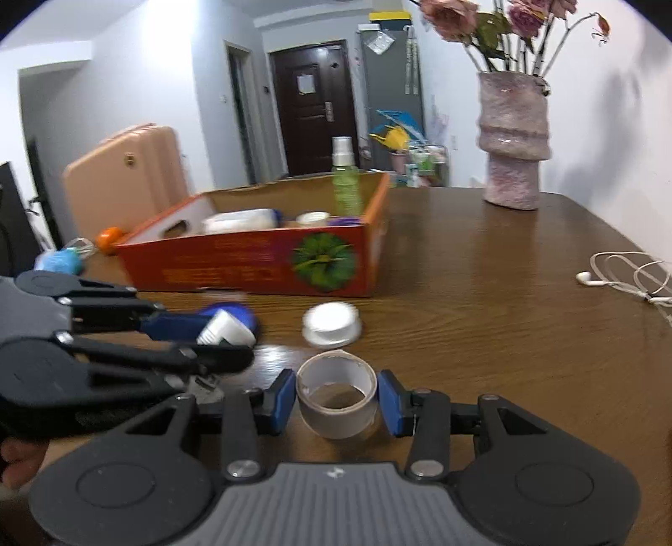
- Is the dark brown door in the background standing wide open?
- No, it's closed.
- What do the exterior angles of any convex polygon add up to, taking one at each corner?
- They always add up to 360 degrees.
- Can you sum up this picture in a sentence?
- A black gripper with blue tips holds a pale ring-shaped roll over a brown table, with a red box of items, a vase of flowers and white earphones nearby.
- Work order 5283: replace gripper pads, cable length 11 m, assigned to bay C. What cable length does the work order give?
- 11 m
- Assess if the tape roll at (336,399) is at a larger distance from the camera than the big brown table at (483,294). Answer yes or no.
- No.
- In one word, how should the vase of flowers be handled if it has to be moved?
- Carefully
